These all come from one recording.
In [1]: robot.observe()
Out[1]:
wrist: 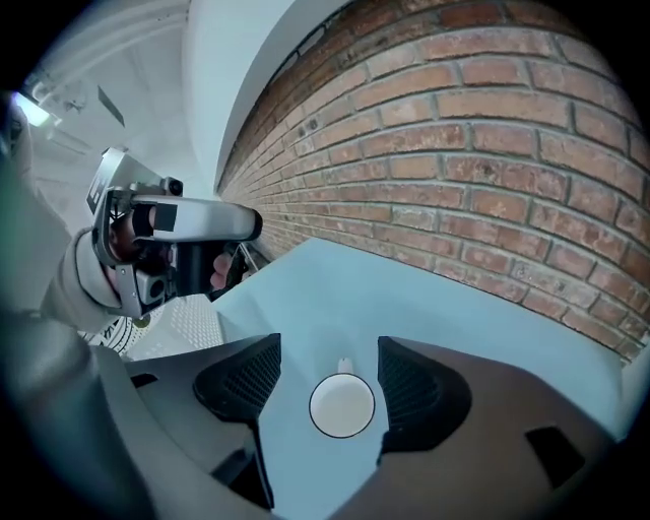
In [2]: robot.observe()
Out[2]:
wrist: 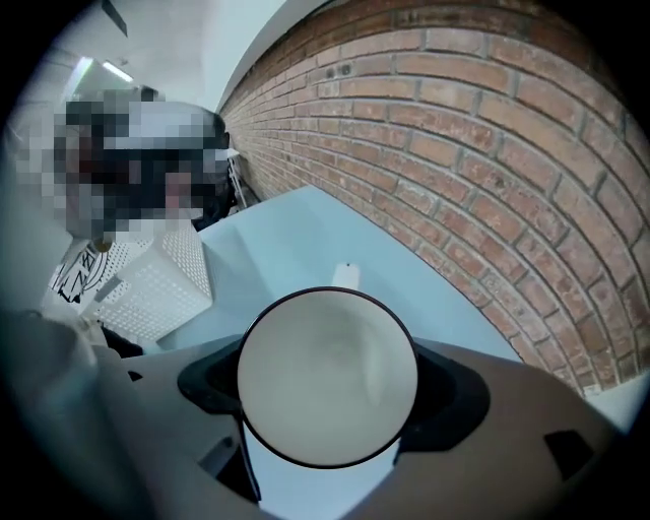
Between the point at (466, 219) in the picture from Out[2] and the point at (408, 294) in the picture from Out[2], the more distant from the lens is the point at (408, 294) in the picture from Out[2].
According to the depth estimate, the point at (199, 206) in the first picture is eight centimetres from the camera.
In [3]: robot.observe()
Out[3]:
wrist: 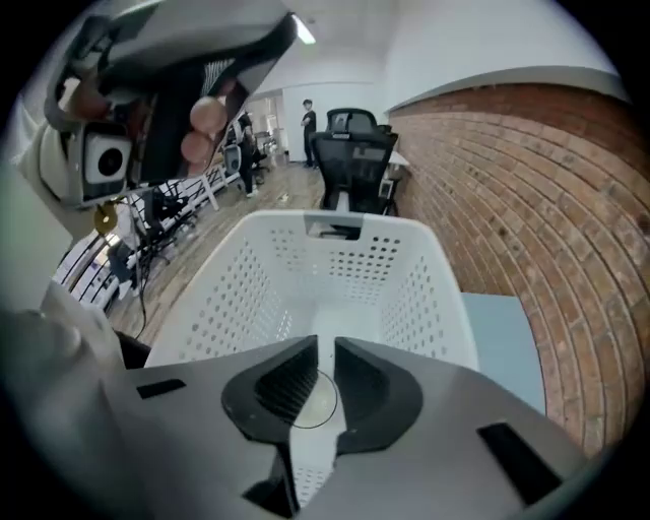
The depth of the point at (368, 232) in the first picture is forty-seven centimetres.
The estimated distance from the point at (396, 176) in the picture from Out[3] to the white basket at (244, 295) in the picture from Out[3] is one hundred twenty-two centimetres.
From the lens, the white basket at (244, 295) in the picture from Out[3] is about twenty-one centimetres away.
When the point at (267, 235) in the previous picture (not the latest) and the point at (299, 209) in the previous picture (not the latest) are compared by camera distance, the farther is the point at (299, 209) in the previous picture (not the latest).
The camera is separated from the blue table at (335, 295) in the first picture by forty-one centimetres.
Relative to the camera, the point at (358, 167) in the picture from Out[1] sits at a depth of thirty-seven centimetres.
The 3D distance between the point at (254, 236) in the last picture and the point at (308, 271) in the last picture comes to eleven centimetres.
